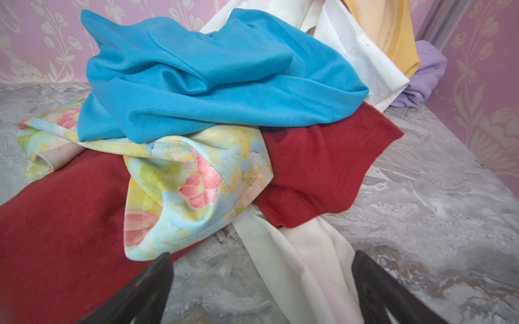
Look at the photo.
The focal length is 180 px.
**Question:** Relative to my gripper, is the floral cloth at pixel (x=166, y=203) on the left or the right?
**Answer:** For alignment with the floral cloth at pixel (x=166, y=203), the direction of travel is left.

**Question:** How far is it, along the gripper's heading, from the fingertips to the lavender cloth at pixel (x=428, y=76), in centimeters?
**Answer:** Counting only the direction the gripper points, the lavender cloth at pixel (x=428, y=76) is ahead of the jaw tips by 23.9 centimeters.

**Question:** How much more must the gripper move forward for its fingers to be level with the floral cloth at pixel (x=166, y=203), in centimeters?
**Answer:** Looking down the gripper's axis, the fingertips are behind the floral cloth at pixel (x=166, y=203) by 2.9 centimeters.

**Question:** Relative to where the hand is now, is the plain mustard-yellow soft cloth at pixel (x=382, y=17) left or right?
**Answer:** Aligning the TCP with the plain mustard-yellow soft cloth at pixel (x=382, y=17) requires a shift to the right.

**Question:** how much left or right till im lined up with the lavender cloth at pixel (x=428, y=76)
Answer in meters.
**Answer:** The off-center distance of the lavender cloth at pixel (x=428, y=76) from the gripper centerline is 0.261 meters right.

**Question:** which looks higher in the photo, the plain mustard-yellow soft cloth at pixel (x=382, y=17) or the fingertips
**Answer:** In the photo, the plain mustard-yellow soft cloth at pixel (x=382, y=17) appears higher than the fingertips.

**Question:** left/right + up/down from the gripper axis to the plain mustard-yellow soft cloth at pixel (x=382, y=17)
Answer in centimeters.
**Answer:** Aligning the claw with the plain mustard-yellow soft cloth at pixel (x=382, y=17) in the gripper's frame takes 13.4 centimeters right and 12.6 centimeters up.

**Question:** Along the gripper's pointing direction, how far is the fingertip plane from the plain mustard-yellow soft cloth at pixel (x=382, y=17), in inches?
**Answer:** In the pointing direction, the distance still to close between the jaws and the plain mustard-yellow soft cloth at pixel (x=382, y=17) is 6.9 inches.

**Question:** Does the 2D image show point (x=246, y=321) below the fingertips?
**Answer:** Yes.

